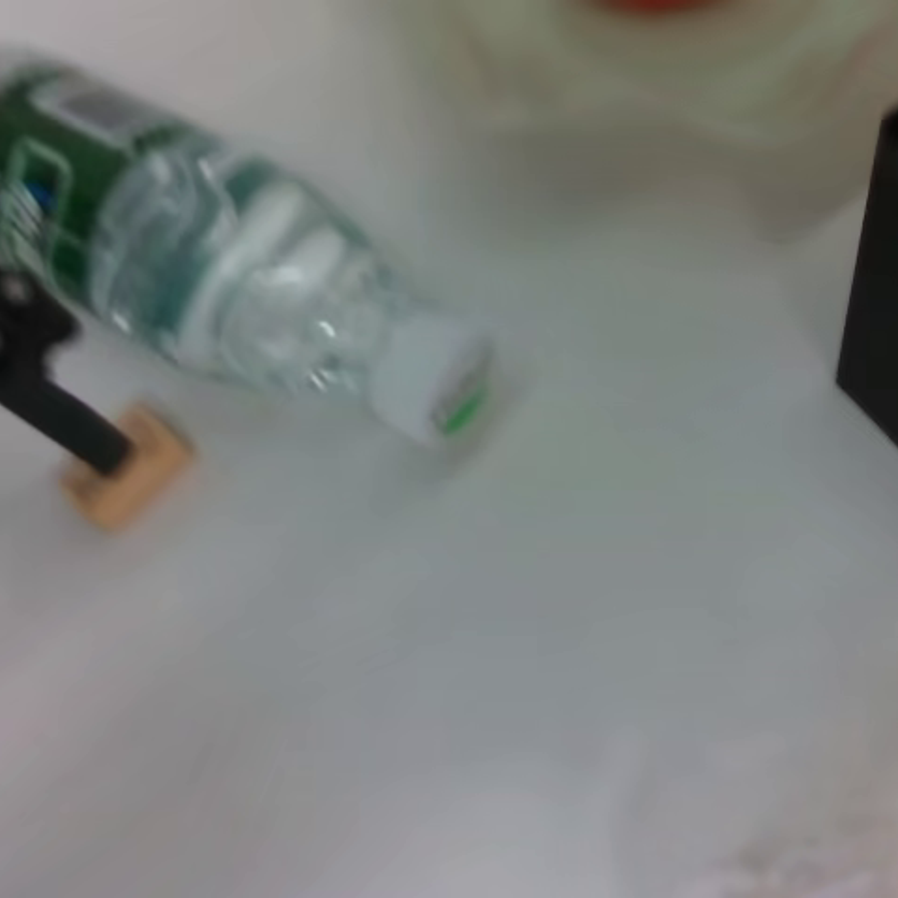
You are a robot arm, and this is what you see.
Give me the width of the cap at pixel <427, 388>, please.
1.1 inches.
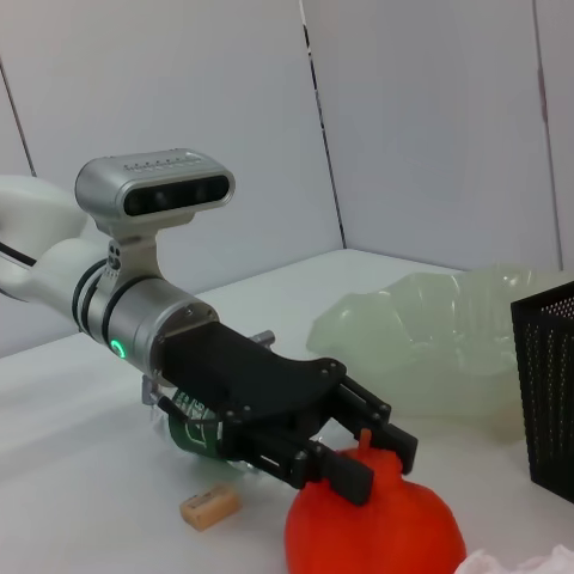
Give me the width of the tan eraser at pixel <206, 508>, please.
0.8 inches.
